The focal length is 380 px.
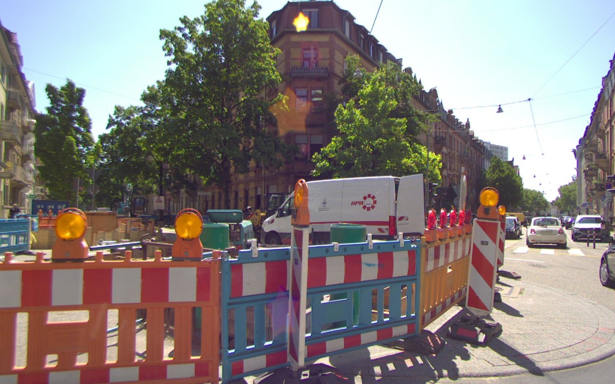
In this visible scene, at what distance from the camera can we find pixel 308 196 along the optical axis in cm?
1372

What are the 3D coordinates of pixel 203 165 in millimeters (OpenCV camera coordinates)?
(-7970, -1959, 29088)

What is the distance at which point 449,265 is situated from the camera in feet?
14.1

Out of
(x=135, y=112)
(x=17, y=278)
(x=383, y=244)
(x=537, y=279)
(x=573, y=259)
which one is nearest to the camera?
(x=383, y=244)

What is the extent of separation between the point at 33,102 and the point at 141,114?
24.4m

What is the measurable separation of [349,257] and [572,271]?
9114 millimetres

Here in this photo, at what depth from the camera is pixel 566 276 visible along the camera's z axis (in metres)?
9.03

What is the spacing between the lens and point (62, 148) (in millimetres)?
33542

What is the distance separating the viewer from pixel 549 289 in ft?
23.3

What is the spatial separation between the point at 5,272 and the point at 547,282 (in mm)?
12057

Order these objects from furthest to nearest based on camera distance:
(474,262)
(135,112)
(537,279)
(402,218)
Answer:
(135,112), (402,218), (537,279), (474,262)

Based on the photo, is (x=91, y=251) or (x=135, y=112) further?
(x=135, y=112)

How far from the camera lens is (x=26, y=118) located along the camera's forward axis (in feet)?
147

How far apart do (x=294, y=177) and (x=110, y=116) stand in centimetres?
2651

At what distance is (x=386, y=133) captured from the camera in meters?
23.2

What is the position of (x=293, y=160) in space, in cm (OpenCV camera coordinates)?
(-103, -216, 2727)

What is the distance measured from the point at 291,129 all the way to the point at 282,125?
1046 mm

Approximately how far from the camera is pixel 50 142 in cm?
3123

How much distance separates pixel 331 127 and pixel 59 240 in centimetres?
2170

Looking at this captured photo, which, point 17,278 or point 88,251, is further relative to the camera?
point 17,278

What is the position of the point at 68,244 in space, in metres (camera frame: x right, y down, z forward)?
(-8.97, 1.90, 14.01)

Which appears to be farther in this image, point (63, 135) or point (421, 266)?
point (63, 135)

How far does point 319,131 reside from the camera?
30.2 metres
